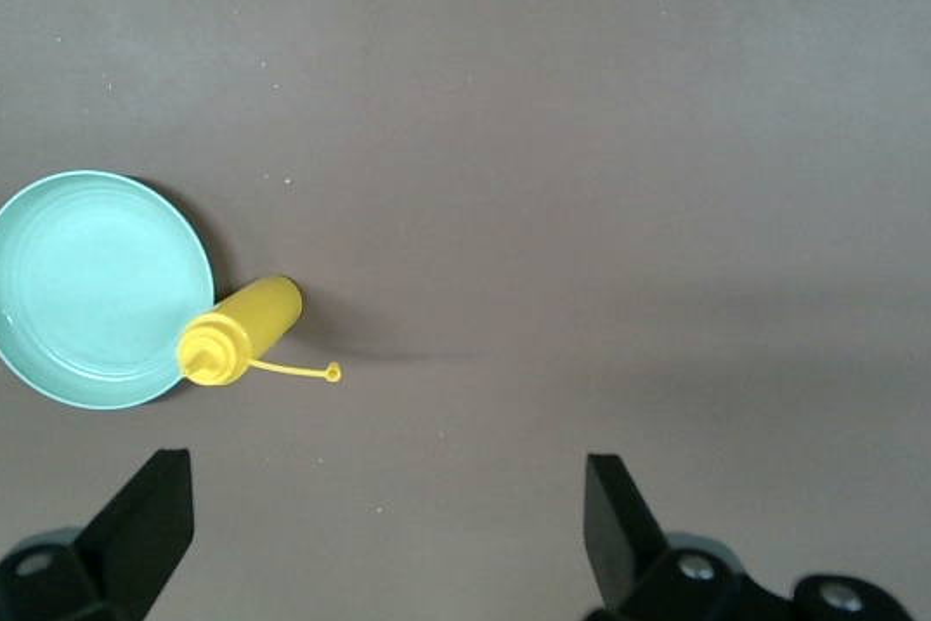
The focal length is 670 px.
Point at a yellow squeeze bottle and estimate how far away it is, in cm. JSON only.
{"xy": [224, 342], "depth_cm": 41.0}
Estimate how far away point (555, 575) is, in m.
0.579
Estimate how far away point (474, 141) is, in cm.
53.8
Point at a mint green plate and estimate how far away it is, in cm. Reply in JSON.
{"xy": [94, 273], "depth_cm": 55.7}
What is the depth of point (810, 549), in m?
0.566
